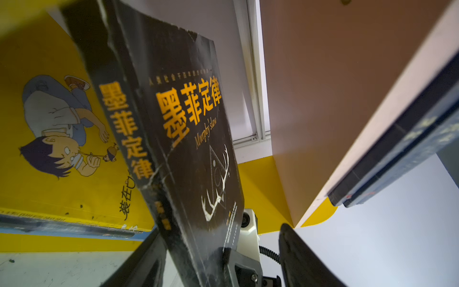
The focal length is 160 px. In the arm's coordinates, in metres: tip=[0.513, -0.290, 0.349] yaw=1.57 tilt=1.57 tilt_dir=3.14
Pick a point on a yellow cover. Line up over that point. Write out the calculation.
Yellow cover: pixel (50, 100)
Where the gripper would land: (204, 239)
Offset right in the image ≈ -0.100 m
Offset up in the image ≈ 0.080 m
Image right, in the arm's axes = (cos(yaw), sin(yaw)) = (cos(1.57), sin(1.57)) = (0.001, 1.000)
Image up, in the arm's axes = (-sin(yaw), cos(yaw)) = (-1.000, 0.001)
Move = offset right × image right + offset up × image up = -0.100 × (0.001, 1.000) + 0.080 × (-1.000, 0.001) = (-0.080, -0.100) m
New position = tip + move = (0.513, -0.290) + (-0.080, -0.100) = (0.433, -0.390) m
Distance to move = √((-0.080)² + (-0.100)²) = 0.128 m
Lined up before the move (within 0.02 m)? 0.128 ≥ 0.02, so no
